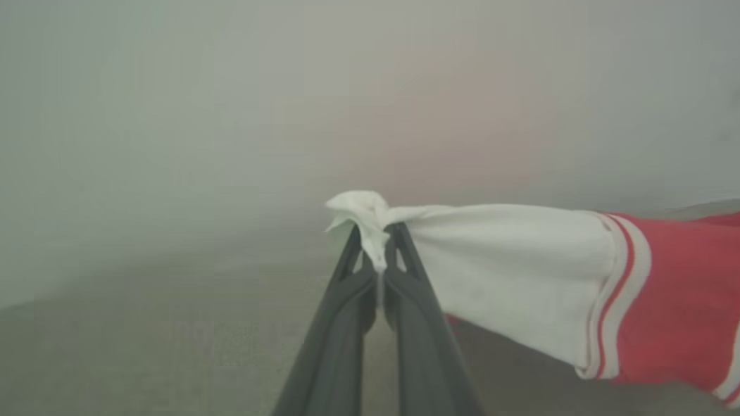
[request] How much extra depth does pixel x=660, y=205 have over the point @ x=225, y=67? [inches]
[reply] 7.6 inches
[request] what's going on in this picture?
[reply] a dark two-fingered gripper is pinching the end of a red and white striped cloth in front of a plain pale background.
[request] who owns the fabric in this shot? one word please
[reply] unknown
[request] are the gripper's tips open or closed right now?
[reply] closed, pinching something
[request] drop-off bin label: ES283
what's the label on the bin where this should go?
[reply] the bin label is ES283.
